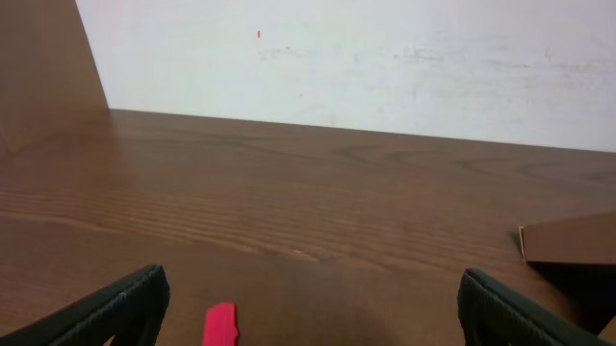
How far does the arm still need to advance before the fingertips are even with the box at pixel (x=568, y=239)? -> It's 146 mm.
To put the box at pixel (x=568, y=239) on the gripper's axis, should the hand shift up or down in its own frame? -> The gripper should go down.
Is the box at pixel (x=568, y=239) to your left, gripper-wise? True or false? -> false
